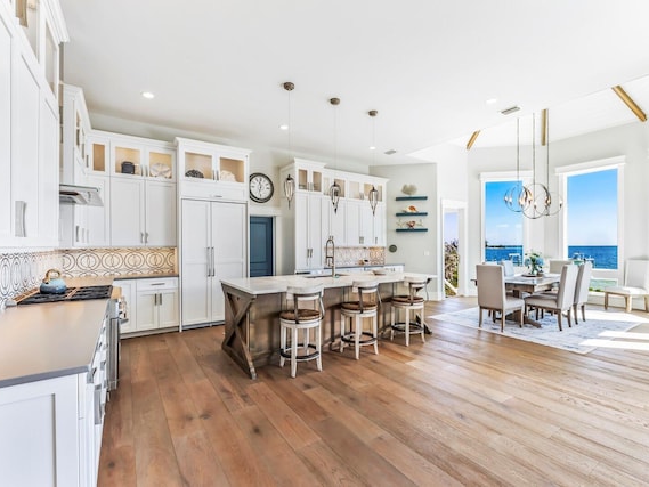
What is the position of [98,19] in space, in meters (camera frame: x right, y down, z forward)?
(-1.88, -1.86, 2.73)

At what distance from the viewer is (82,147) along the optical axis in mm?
3879

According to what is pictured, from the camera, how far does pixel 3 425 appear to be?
109 centimetres

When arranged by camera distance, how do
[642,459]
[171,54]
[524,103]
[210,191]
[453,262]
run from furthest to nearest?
[453,262]
[210,191]
[524,103]
[171,54]
[642,459]

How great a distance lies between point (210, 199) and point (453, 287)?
6325 mm

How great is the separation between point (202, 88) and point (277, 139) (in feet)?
6.52

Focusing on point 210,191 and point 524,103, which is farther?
point 210,191

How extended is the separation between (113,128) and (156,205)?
1.29 meters

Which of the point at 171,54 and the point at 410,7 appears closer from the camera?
the point at 410,7

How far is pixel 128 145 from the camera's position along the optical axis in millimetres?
4659

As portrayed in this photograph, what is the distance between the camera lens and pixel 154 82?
12.4ft

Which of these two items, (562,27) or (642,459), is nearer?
(642,459)

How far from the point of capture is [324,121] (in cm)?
495

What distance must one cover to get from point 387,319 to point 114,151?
14.8 feet

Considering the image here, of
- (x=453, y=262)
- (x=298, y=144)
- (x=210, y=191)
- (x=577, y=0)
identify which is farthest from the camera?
(x=453, y=262)

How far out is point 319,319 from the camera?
335cm

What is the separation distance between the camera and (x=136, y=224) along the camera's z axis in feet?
15.4

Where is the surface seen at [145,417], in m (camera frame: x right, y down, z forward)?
(-1.36, 1.32, 2.48)

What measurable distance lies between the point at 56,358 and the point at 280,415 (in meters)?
1.67

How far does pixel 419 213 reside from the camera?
24.4 feet

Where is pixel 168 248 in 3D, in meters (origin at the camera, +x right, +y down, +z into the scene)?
(-2.46, 0.07, 5.16)

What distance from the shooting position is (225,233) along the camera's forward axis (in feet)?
17.1

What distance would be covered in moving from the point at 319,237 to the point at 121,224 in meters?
3.24
